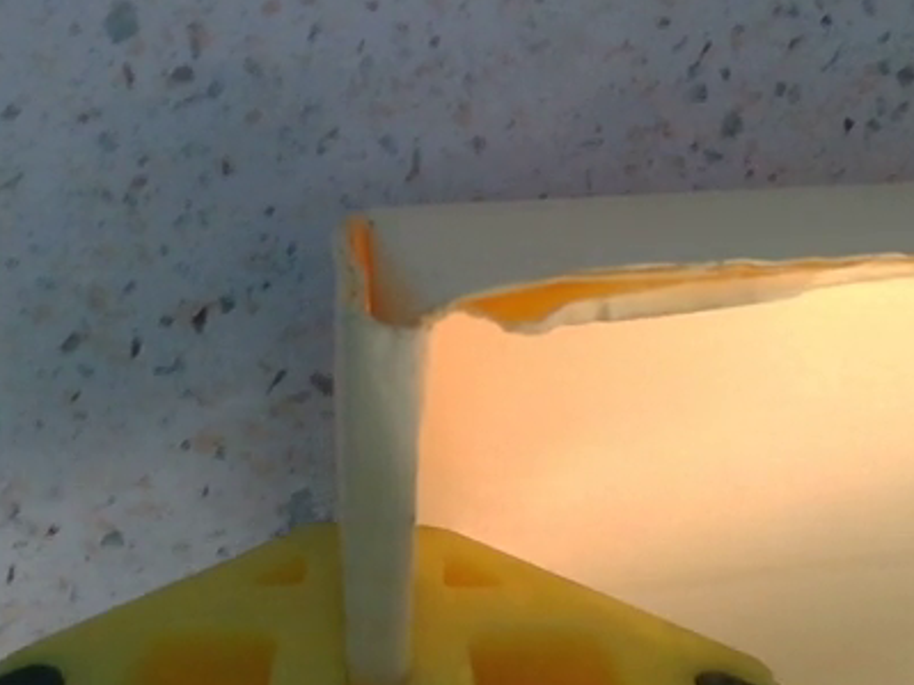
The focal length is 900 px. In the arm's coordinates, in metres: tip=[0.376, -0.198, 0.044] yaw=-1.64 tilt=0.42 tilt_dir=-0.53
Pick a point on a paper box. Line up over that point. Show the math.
Paper box: at (789, 420)
Spot straight below the gripper: (333, 470)
Gap right in the image ≈ 0.064 m
Gap up in the image ≈ 0.006 m
Image right, in the arm's axes = (cos(yaw), sin(yaw)) = (cos(-1.64), sin(-1.64)) = (-0.069, -0.998)
Image up, in the arm's axes = (-sin(yaw), cos(yaw)) = (0.998, -0.069)
Move = gap right × image right + gap up × image up = 0.064 × (-0.069, -0.998) + 0.006 × (0.998, -0.069) = (0.002, -0.064) m
New position = tip + move = (0.376, -0.198) + (0.002, -0.064) = (0.378, -0.262) m
Length of the move = √(0.002² + (-0.064)²) = 0.064 m
Already lined up (within 0.02 m)? 0.064 ≥ 0.02, so no
